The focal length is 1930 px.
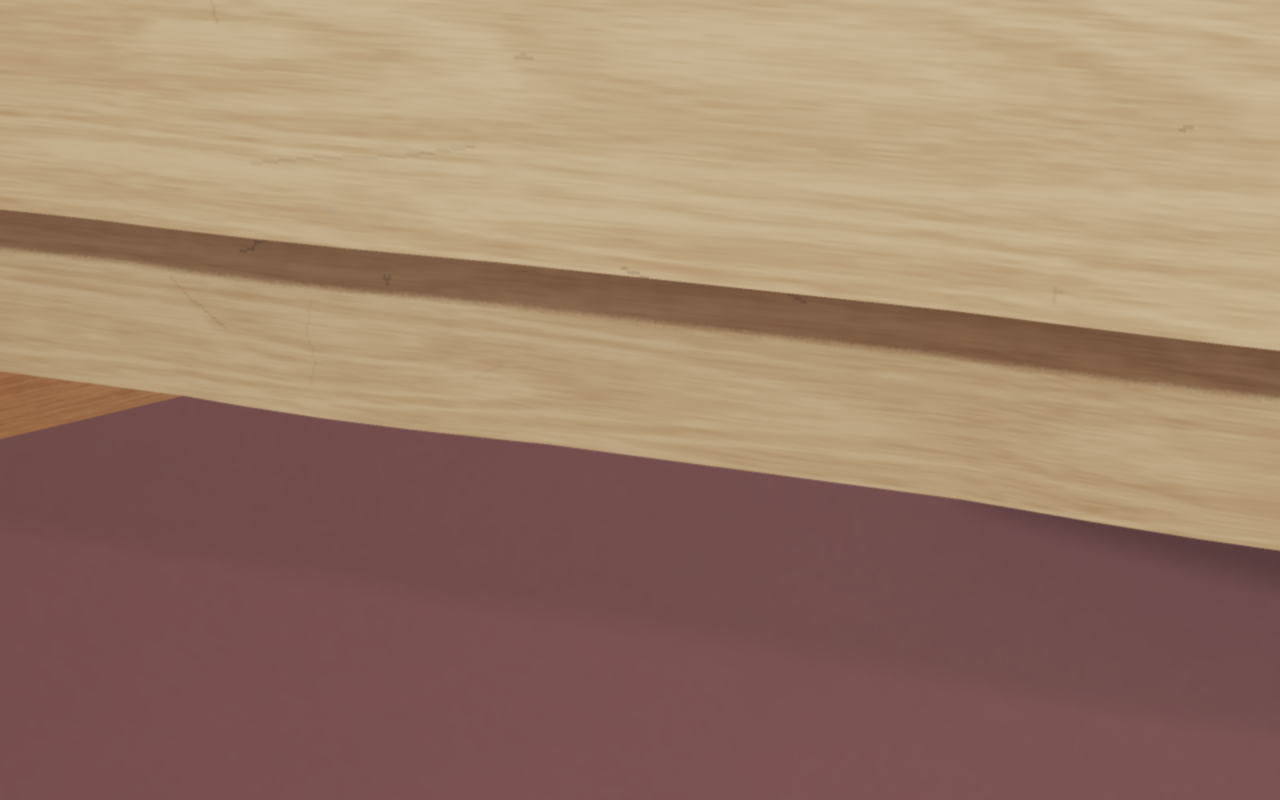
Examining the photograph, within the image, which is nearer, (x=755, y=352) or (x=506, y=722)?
(x=755, y=352)

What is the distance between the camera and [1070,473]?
0.874 ft

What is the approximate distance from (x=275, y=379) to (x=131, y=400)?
2.96m

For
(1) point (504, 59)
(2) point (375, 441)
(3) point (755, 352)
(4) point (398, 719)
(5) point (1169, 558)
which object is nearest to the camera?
(1) point (504, 59)

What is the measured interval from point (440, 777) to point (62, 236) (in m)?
0.16

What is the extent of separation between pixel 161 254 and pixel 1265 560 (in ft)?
1.18

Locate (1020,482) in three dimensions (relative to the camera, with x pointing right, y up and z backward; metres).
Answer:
(0.053, -0.012, -0.270)

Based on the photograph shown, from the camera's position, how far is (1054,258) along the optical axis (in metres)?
0.24

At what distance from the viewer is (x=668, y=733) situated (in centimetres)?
43.8

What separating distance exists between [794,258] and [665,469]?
1.171 ft

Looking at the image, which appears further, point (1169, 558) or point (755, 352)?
point (1169, 558)

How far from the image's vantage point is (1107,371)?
26.0cm

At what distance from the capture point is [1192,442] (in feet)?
0.85

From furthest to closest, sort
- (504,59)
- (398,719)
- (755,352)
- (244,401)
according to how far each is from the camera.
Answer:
1. (398,719)
2. (244,401)
3. (755,352)
4. (504,59)

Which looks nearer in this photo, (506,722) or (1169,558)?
(506,722)

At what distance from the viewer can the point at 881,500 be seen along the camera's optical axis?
0.58 meters

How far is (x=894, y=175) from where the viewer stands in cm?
24.4

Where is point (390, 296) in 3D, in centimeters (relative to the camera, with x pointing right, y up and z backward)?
(-3.8, 1.6, -29.1)

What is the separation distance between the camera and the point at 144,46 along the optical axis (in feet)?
0.89

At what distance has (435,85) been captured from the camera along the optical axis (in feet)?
0.85

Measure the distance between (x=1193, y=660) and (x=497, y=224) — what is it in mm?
285

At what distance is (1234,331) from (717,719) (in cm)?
23.4

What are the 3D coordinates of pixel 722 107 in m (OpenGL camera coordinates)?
(0.011, 0.038, -0.249)
